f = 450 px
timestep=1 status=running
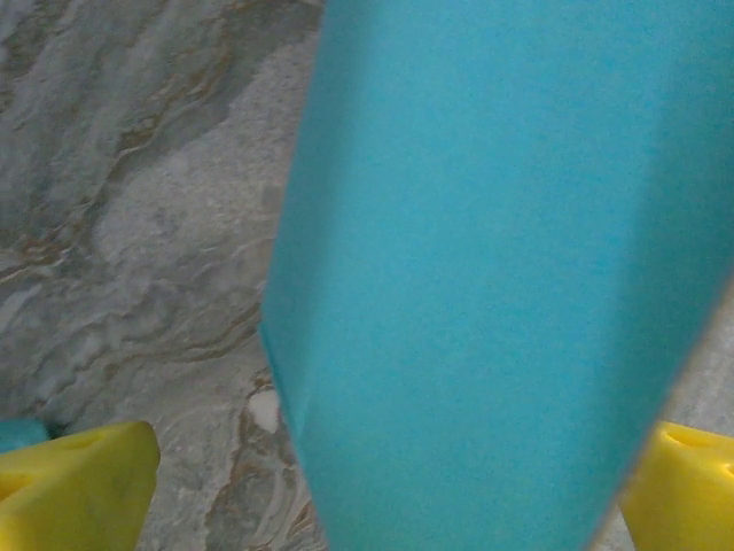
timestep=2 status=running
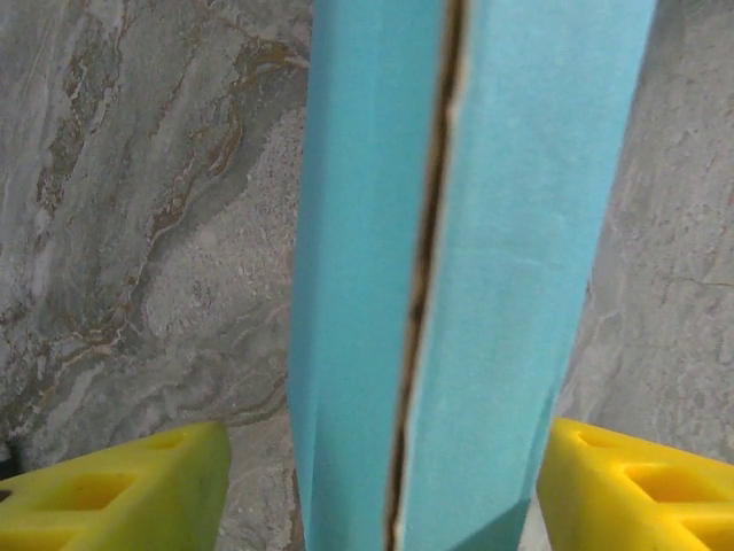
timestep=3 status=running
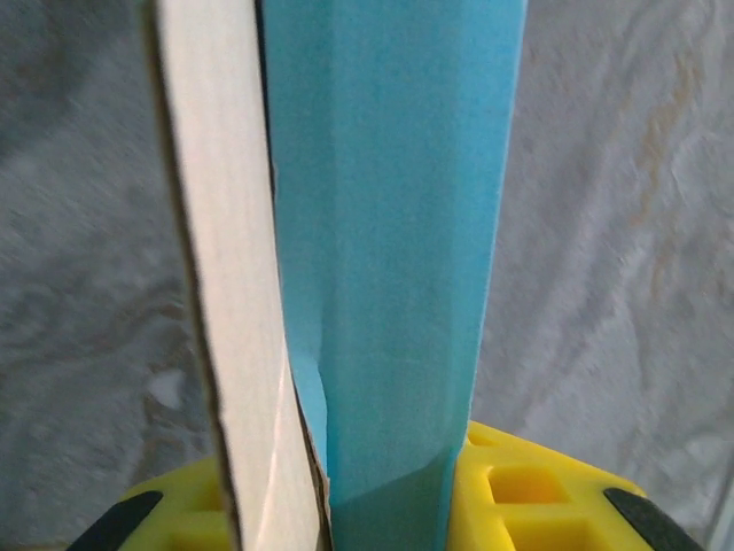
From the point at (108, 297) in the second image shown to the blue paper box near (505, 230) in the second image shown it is 27cm.
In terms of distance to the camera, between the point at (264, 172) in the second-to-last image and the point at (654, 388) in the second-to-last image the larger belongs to the point at (264, 172) in the second-to-last image.
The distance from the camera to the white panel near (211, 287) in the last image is 4cm.
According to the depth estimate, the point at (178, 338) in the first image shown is 22cm from the camera.
